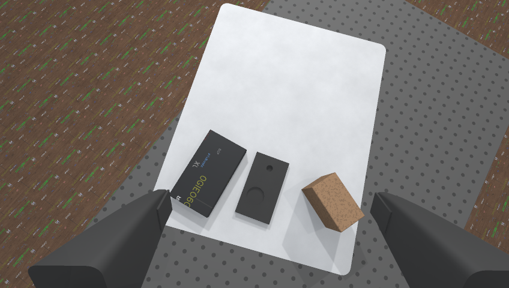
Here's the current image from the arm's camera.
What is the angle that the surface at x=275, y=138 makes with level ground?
0°.
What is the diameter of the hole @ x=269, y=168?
0.011 m.
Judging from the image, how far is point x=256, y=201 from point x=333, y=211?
0.119 m.
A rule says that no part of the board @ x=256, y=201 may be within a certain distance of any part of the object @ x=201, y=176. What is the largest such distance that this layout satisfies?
0.017 m.
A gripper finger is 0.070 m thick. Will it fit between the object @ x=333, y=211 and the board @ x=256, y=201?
No.
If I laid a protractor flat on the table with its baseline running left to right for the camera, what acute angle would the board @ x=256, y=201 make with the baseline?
70°.
